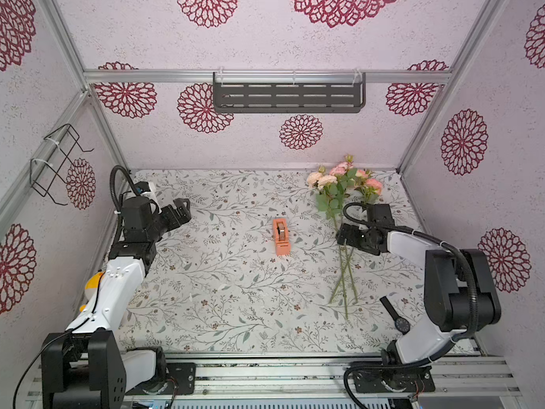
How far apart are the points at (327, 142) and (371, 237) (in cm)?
53.8
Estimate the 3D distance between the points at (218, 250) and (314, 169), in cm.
55.8
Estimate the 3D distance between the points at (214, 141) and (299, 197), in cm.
40.5
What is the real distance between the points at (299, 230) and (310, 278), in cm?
18.2
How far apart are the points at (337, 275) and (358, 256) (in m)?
0.11
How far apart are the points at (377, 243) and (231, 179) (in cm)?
65.6
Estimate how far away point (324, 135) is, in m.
1.16
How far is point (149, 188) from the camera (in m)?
0.76
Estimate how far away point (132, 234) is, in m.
0.64
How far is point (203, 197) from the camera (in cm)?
115.2
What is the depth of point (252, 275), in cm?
94.2
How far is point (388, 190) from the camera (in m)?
1.17
